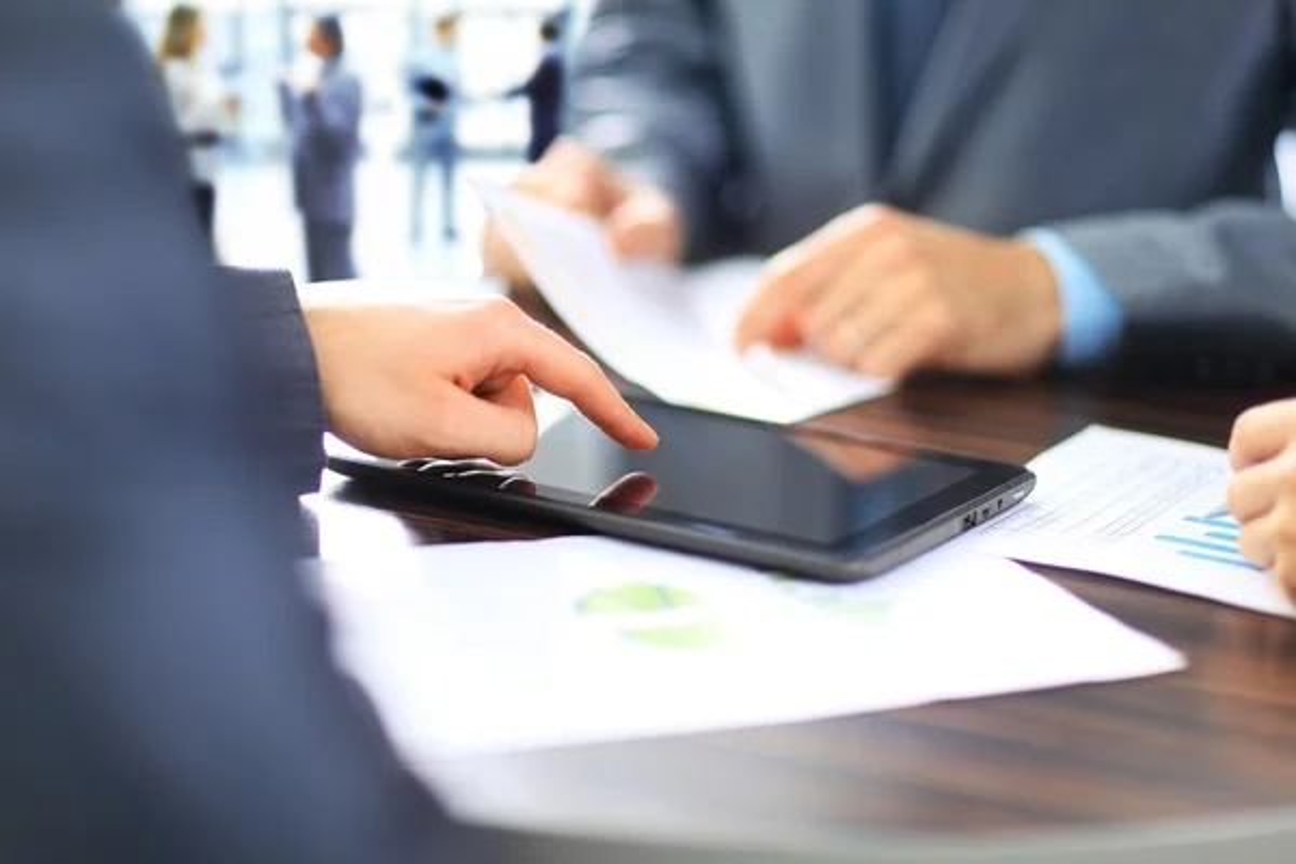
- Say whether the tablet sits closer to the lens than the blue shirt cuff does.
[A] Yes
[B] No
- [A]
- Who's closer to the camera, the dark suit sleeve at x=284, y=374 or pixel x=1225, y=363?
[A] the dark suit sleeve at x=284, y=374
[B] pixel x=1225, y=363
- [A]
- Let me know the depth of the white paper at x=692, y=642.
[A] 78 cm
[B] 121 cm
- [A]
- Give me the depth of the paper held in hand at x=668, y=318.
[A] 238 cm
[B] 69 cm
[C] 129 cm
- [C]
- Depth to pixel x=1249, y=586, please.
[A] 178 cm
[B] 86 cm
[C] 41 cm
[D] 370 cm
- [B]
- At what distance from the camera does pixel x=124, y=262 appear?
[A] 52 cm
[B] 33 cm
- [A]
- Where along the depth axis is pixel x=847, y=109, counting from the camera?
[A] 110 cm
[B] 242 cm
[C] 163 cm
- [C]
